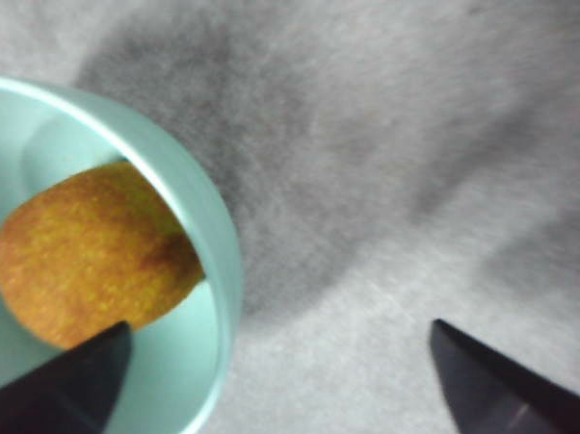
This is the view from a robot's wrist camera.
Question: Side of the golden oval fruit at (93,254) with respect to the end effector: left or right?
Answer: left

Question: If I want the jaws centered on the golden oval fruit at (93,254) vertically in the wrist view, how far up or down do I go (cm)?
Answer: 2.0 up

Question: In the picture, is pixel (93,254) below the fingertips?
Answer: no

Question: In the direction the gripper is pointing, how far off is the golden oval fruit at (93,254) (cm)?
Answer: 1.0

